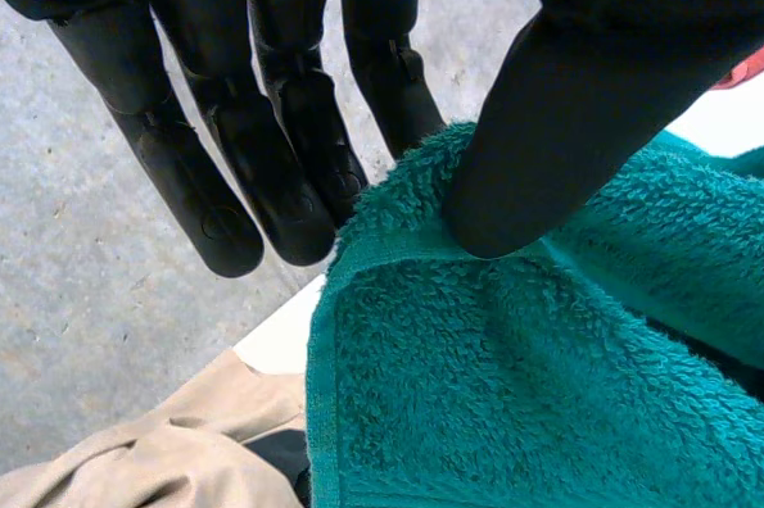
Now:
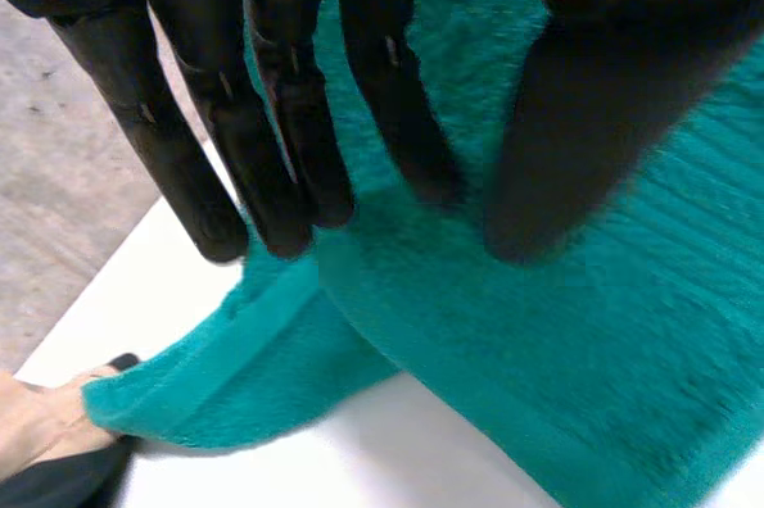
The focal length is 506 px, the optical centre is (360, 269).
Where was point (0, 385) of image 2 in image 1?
[229, 360]
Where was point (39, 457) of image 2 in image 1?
[285, 424]
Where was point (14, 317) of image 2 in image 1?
[239, 309]
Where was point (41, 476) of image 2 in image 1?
[294, 438]
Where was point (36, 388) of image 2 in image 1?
[251, 368]
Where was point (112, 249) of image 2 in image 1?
[314, 274]
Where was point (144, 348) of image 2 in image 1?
hidden
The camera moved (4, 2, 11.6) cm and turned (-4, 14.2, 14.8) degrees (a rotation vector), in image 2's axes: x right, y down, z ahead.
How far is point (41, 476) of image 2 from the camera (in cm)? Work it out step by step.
Same point in image 1: (294, 438)
Lens distortion: small
Without the rotation = (294, 438) rotated by (4, -14.2, -14.8) degrees = (208, 436)
Parallax in x = 208 - 41 = 167 px
Pixels from centre = 208 - 360 = -152 px
Depth = (focal length * move right - pixels from centre * move ahead) / parallax = (506 * 4 - (-152) * 11.6) / 167 = (2024 - (-1763.2)) / 167 = 3787.2 / 167 = 22.7 cm
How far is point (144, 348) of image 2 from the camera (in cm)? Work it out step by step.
Same point in image 1: hidden, so can't triangulate
Depth by eye ≈ 38.3 cm
